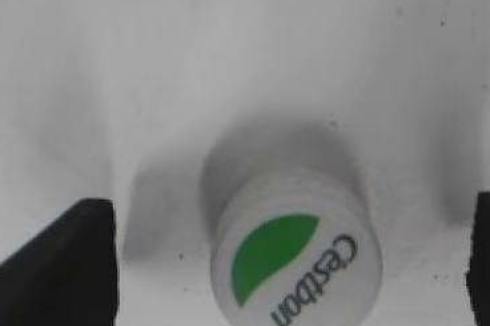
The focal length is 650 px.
fingertips → the cap at pixel [293, 269]: 0.9 centimeters
